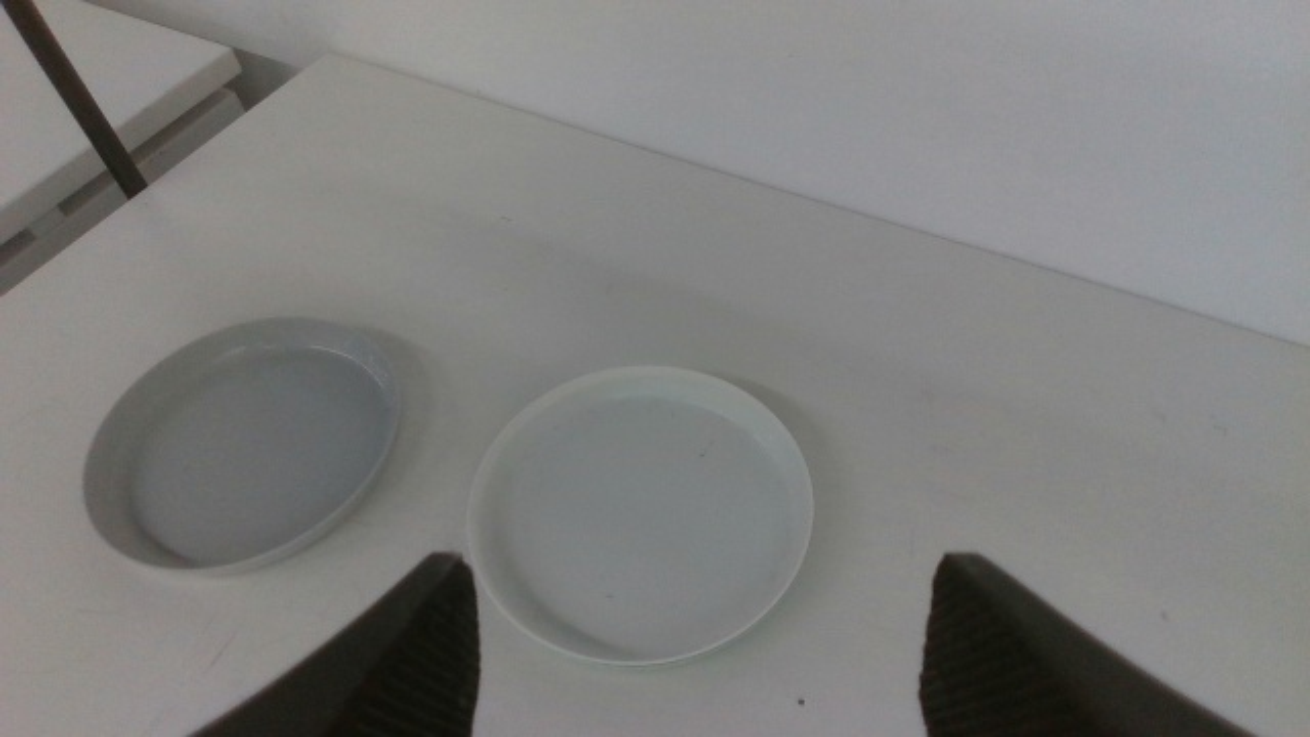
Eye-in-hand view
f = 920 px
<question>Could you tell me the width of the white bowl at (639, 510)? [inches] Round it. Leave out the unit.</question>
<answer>7</answer>
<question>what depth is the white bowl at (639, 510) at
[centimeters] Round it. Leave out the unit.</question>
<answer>52</answer>
